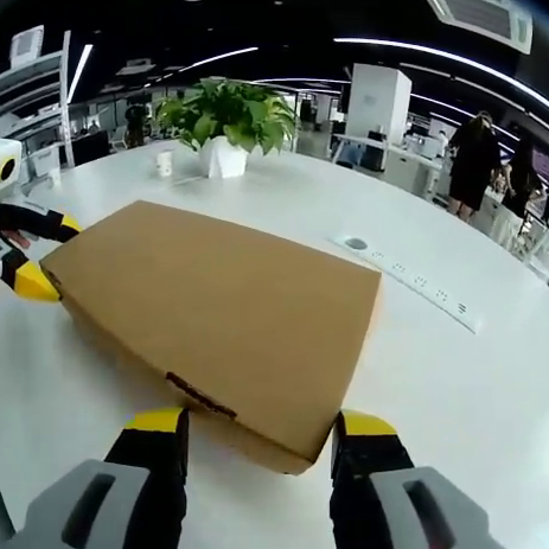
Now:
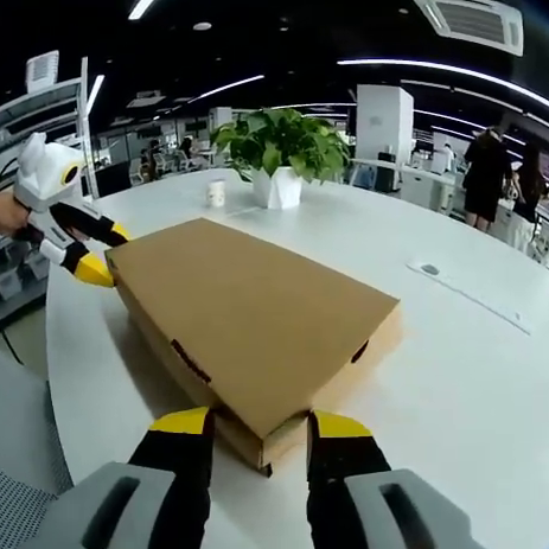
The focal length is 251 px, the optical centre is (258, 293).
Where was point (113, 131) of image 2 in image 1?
[102, 97]
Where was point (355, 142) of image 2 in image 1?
[345, 119]
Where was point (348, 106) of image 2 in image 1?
[342, 83]
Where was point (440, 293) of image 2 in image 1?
hidden
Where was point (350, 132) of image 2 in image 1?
[342, 109]
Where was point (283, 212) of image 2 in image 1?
[225, 182]
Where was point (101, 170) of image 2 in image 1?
[82, 138]
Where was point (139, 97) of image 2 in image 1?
[129, 65]
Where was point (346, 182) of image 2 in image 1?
[331, 157]
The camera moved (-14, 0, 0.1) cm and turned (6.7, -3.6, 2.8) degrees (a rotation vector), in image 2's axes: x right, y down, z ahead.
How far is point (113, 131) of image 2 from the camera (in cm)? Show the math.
Match in image 1: (102, 97)
Lens distortion: too large to triangulate
Depth by eye ≈ 465.7 cm
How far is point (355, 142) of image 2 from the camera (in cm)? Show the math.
Match in image 1: (345, 119)
Lens distortion: too large to triangulate
Depth by eye ≈ 468.5 cm
